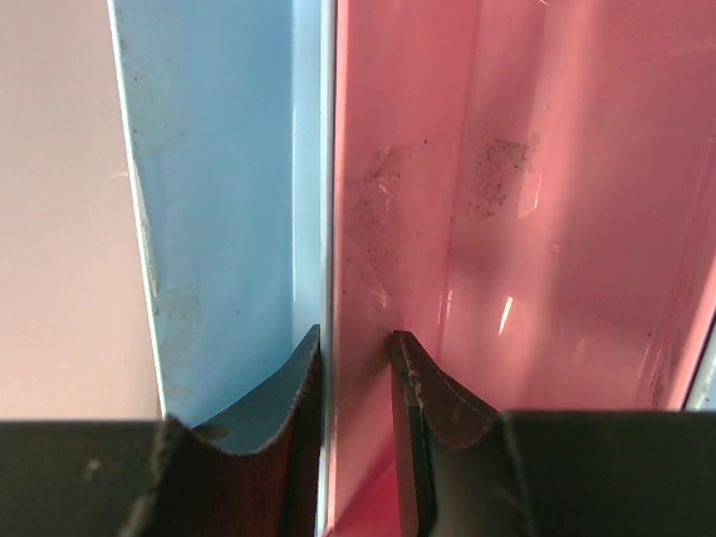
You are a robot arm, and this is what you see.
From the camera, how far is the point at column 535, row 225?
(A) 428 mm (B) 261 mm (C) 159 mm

(C) 159 mm

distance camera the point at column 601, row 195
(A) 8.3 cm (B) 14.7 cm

(B) 14.7 cm

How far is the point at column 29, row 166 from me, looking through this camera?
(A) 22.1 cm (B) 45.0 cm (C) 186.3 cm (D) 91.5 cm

(A) 22.1 cm

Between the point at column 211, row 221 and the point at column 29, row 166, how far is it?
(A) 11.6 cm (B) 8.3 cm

(A) 11.6 cm

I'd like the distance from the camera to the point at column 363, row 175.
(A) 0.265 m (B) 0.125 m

(B) 0.125 m

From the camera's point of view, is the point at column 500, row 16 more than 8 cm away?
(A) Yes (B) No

(A) Yes

